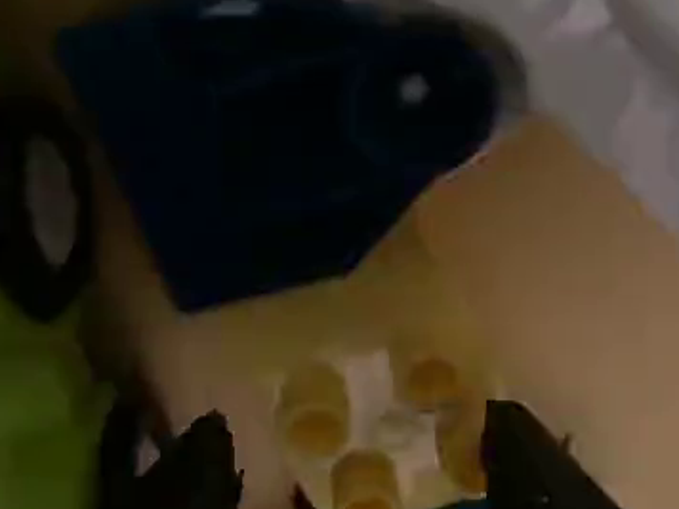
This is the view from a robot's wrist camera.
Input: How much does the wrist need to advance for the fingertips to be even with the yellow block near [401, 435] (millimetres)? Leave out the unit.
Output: 6
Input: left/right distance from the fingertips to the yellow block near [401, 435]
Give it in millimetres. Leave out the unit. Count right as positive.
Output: +5
